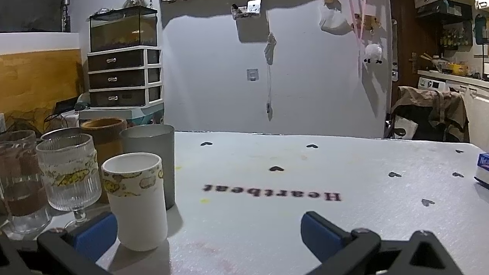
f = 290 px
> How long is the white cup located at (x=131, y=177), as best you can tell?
0.109 m
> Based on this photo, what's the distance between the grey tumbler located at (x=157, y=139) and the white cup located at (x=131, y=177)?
0.099 m
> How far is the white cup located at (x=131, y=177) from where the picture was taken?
0.263 m
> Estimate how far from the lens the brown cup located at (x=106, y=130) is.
0.385 m
